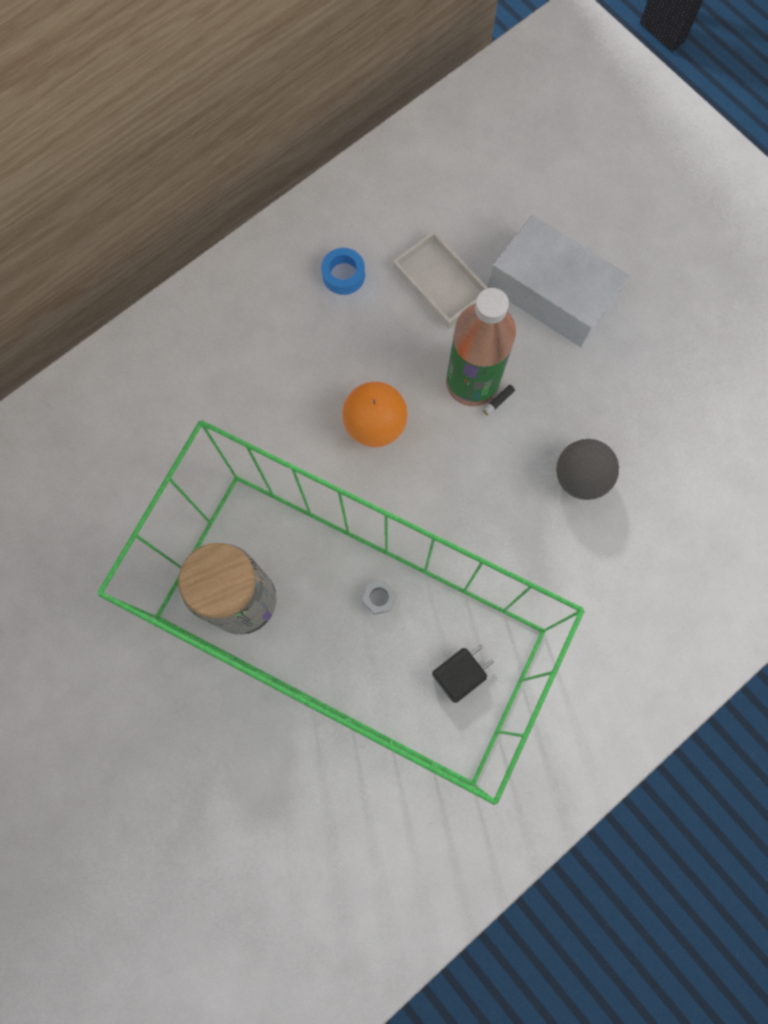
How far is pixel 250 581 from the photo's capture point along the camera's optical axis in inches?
29.91

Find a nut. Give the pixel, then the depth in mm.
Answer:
[379,586], 887 mm

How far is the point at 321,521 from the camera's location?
3.007 ft

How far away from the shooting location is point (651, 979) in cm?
146.9

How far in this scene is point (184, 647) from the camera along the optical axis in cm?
88.9

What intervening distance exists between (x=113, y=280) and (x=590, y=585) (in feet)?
2.516

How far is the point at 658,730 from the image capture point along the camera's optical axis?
2.844 ft

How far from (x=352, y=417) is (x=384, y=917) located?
1.675ft

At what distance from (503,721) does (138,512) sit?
0.458 meters

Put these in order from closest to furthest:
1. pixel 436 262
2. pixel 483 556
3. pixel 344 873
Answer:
pixel 344 873 < pixel 483 556 < pixel 436 262

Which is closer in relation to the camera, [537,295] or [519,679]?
[519,679]

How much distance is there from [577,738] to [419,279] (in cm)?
55.2

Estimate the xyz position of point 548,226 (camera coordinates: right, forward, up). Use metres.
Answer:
(0.188, 0.949, 0.327)

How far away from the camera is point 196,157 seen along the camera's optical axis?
42.28 inches

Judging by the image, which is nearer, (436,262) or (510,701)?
(510,701)

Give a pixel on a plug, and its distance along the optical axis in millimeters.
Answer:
(461, 674), 856 millimeters

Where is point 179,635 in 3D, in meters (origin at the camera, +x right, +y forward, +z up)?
(-0.174, 0.705, -0.105)

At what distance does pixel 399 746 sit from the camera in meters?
0.859

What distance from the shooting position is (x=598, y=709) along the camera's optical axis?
0.872m
